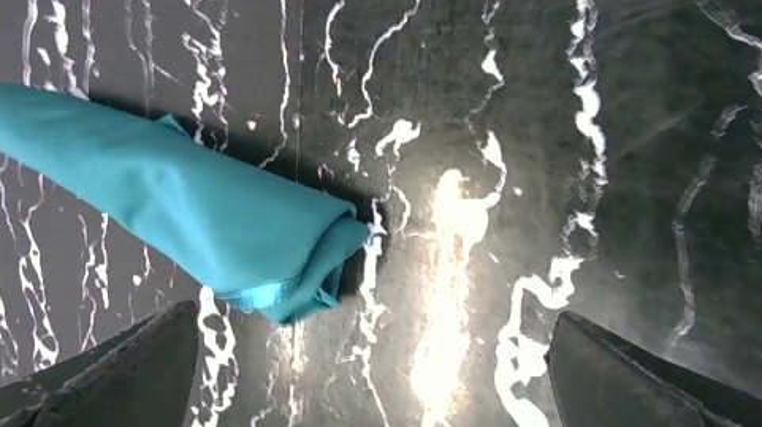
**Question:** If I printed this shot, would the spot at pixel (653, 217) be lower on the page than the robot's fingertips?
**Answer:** No.

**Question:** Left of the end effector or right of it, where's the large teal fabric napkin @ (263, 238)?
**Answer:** Left.

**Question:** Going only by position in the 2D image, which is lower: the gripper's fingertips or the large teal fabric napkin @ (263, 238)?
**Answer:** The gripper's fingertips.

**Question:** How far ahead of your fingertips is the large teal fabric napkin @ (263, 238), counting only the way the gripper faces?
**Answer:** 87 mm.

